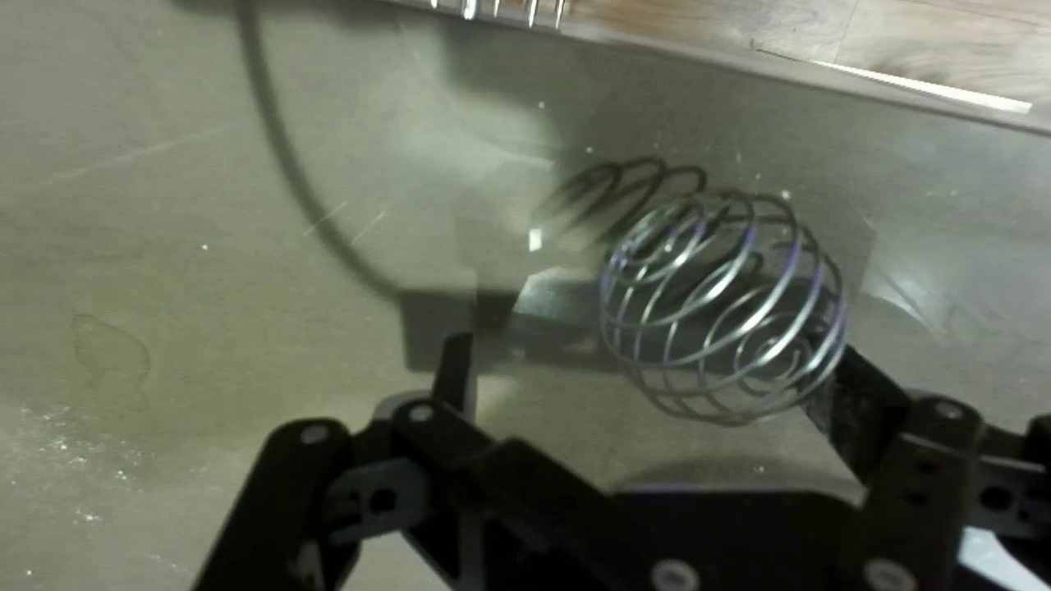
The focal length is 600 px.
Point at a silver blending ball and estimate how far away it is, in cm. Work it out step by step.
Position in the image: (724, 300)
Opposite edges: (628, 376), (815, 241)
Size in pixels = √((815 - 628)² + (376 - 241)²) = 231 px
True size ≈ 6.2 cm
Distance from the camera = focal length × true size / size in pixels = 600 × 6.2 / 231 = 16.1 cm
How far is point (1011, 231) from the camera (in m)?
0.148
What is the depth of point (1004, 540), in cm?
11.8
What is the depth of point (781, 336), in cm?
16.6
